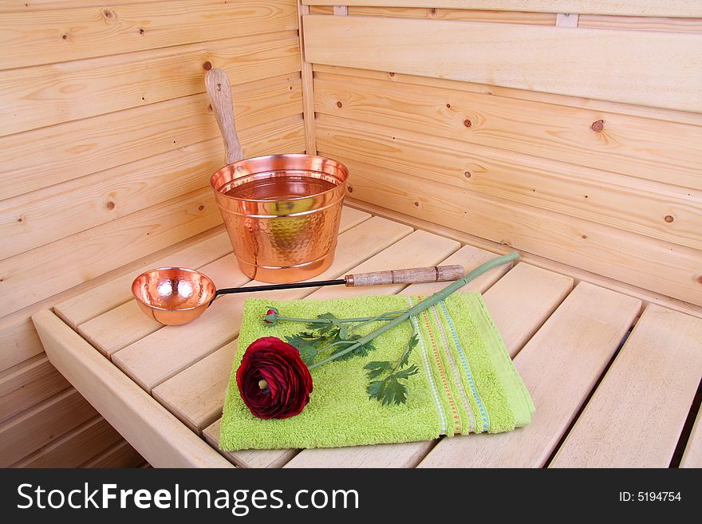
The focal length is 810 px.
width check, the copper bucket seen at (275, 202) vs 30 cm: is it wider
no
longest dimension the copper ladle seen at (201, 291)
42.2 cm
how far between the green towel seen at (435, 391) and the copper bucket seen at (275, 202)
30.8 cm
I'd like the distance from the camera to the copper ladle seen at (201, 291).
104.0 cm
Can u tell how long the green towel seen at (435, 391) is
31.3 cm
